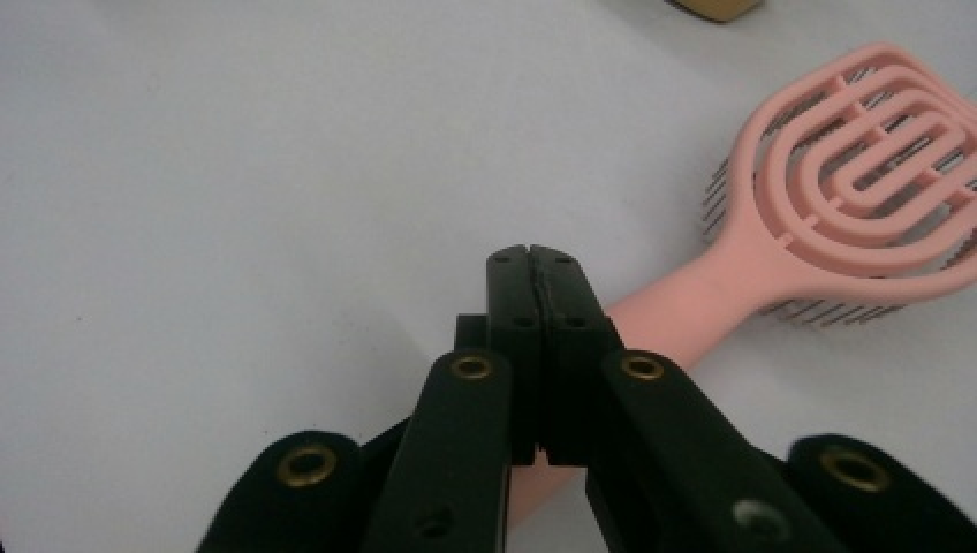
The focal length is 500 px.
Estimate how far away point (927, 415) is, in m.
0.143
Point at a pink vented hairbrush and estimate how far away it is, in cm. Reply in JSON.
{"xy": [842, 190], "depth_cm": 12.9}
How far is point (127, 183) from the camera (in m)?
0.151
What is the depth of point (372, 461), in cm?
6.3
